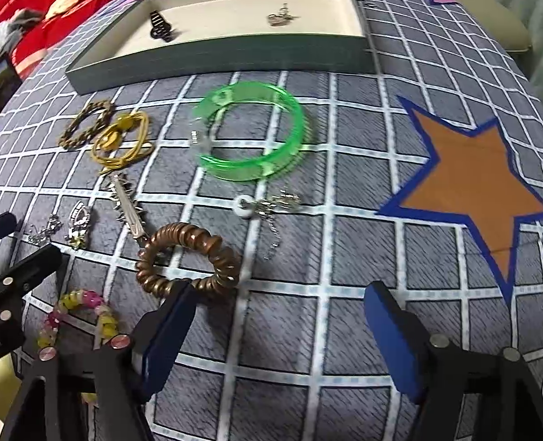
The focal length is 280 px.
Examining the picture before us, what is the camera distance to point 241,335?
0.401 ft

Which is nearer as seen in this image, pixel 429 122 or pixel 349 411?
pixel 349 411

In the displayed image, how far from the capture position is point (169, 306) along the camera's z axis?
3.59 inches

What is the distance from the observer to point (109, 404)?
0.048m

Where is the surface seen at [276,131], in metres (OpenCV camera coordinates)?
(0.003, -0.057, 0.173)

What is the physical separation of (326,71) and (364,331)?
0.190 metres

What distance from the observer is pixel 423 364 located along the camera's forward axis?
0.062 m

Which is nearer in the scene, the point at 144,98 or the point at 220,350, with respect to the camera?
the point at 220,350

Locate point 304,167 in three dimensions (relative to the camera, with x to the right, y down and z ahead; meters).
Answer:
(0.019, -0.031, 0.159)

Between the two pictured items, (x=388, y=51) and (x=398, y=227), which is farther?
(x=388, y=51)

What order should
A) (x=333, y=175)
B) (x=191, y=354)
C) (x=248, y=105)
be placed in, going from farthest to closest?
1. (x=248, y=105)
2. (x=333, y=175)
3. (x=191, y=354)

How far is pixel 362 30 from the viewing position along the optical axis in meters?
0.177

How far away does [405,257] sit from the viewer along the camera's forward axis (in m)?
0.131

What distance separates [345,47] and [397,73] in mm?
57

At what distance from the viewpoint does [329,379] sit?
11.0 centimetres

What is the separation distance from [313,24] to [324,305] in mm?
273

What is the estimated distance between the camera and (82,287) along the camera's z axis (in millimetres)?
137

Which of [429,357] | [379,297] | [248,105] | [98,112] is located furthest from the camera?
[98,112]

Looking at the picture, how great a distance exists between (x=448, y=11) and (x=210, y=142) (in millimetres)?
445

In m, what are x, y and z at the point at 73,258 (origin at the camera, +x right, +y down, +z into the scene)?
(-0.130, 0.026, 0.146)

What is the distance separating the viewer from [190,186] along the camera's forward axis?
0.524 ft

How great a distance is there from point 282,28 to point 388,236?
23.2cm

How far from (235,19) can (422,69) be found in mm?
210
